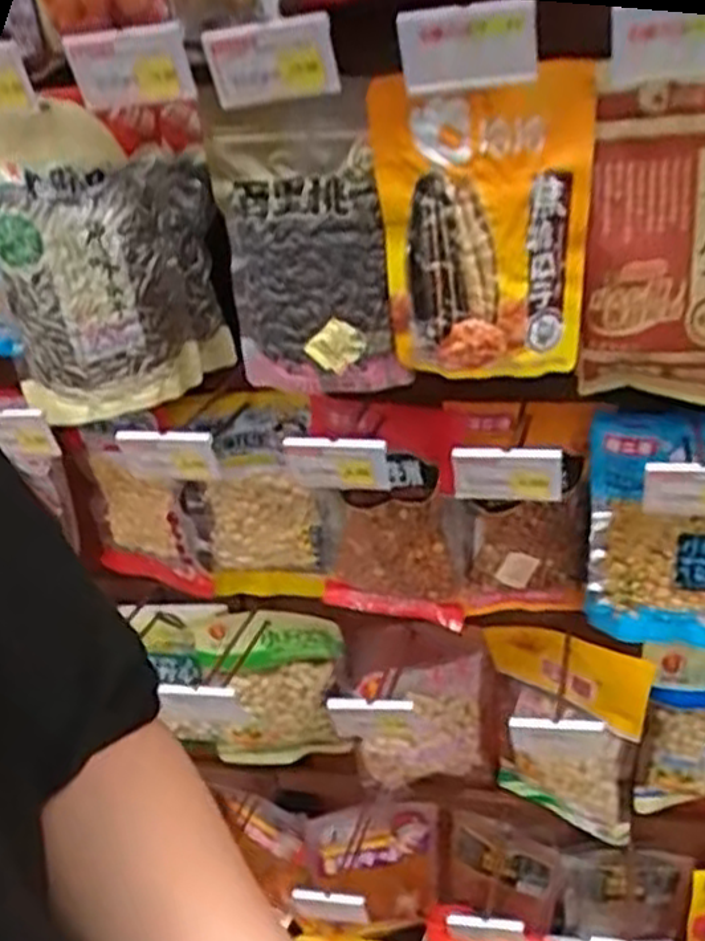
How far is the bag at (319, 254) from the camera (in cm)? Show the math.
Opposite edges: (285, 102), (329, 392)
True span ≈ 22.2 cm
Apparent span = sqrt((329 - 285)^2 + (392 - 102)^2) = 293 px
Focal length ≈ 930 px
Distance = focal length * true span / apparent span = 930 * 22.2 / 293 = 70.5 cm
